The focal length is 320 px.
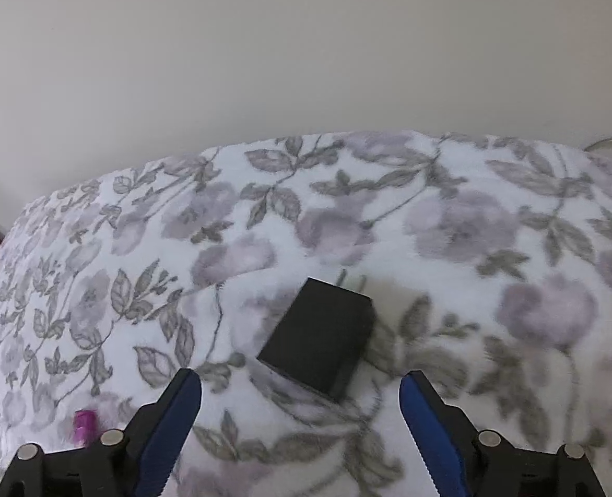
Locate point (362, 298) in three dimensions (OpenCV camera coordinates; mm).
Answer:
(28, 24, 156)

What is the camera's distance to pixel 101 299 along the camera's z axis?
0.836 ft

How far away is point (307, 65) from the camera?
265 mm

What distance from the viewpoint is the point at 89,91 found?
12.79 inches

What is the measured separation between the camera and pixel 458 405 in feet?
0.442

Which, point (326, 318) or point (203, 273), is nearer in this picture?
point (326, 318)

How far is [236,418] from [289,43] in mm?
299

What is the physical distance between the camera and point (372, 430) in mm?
140

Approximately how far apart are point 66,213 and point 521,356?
0.563 meters

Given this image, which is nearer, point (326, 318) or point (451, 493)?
point (451, 493)

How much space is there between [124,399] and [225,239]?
146 millimetres

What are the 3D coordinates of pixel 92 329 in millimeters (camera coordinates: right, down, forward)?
(-193, 68, 237)

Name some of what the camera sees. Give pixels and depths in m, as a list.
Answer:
- plain wall [291,48]: 0.254 m
- black plug adapter [317,338]: 0.148 m

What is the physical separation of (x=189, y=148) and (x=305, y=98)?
16.6 cm

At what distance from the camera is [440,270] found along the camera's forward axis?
18.1cm

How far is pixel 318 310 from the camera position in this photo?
0.158 m

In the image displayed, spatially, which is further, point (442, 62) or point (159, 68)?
point (159, 68)

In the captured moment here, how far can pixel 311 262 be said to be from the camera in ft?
0.689
